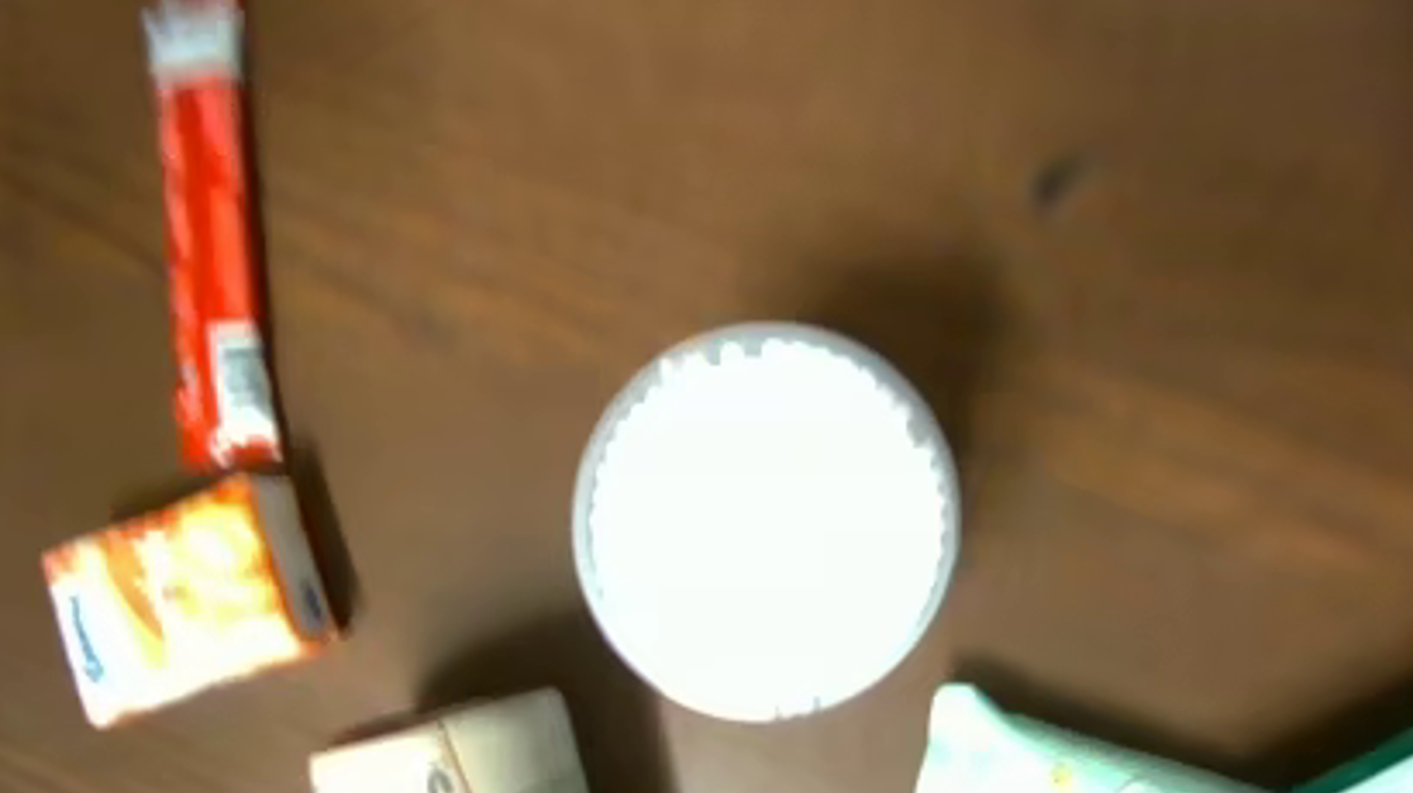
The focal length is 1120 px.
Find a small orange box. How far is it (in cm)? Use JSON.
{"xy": [187, 584], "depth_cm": 31.3}
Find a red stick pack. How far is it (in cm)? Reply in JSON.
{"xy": [198, 22], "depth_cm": 34.9}
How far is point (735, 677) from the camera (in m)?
0.230
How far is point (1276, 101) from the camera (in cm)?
29.2
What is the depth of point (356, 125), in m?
0.346
